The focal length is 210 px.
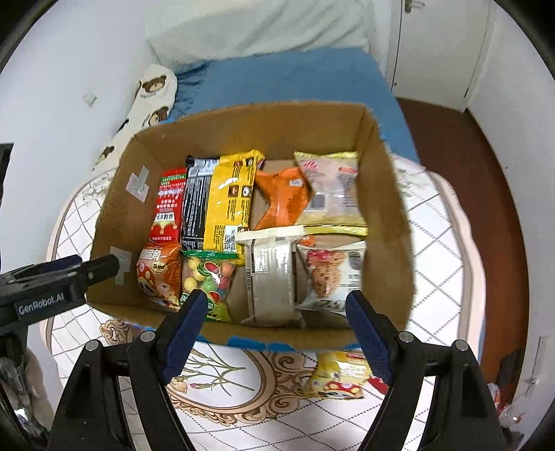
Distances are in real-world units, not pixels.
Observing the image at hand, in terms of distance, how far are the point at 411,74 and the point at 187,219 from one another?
1897mm

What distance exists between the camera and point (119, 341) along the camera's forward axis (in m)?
0.269

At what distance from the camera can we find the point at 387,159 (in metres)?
0.183

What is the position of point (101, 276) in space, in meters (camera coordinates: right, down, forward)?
(-0.134, 0.032, 0.122)

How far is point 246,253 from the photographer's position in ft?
0.800

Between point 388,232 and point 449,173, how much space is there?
4.590 feet

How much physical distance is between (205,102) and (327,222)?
1.071 m

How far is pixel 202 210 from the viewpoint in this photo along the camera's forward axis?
263 mm

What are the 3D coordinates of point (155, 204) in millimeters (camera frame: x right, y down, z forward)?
(-195, -49, 306)

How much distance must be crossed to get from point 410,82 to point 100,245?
2.043 meters

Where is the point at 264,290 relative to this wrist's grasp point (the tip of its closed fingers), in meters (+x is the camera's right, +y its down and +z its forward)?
(-0.014, 0.022, 0.093)

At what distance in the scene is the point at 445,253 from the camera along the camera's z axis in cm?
23.2

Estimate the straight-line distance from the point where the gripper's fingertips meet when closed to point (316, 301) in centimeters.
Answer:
10.0

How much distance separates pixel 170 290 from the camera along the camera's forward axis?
23.6 cm

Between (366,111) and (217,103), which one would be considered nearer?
(366,111)

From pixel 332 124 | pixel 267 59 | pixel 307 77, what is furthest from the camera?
pixel 267 59

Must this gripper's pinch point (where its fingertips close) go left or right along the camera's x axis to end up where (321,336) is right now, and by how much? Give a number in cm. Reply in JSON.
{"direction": "right", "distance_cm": 4.1}

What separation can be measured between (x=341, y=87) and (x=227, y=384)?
1.131 metres

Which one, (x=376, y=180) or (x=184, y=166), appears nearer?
(x=376, y=180)

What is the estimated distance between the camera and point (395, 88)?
125.1 centimetres

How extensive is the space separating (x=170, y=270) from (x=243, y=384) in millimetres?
178

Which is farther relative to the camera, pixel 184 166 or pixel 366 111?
pixel 184 166

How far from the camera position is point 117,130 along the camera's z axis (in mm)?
911

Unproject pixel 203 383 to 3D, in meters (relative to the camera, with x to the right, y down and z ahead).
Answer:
(-0.105, 0.214, 0.241)

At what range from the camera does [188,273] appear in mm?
245

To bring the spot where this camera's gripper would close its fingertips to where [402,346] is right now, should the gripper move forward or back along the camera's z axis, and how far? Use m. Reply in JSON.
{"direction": "back", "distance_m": 0.062}

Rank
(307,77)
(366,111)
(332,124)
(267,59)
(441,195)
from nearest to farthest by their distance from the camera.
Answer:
(366,111) → (332,124) → (441,195) → (307,77) → (267,59)
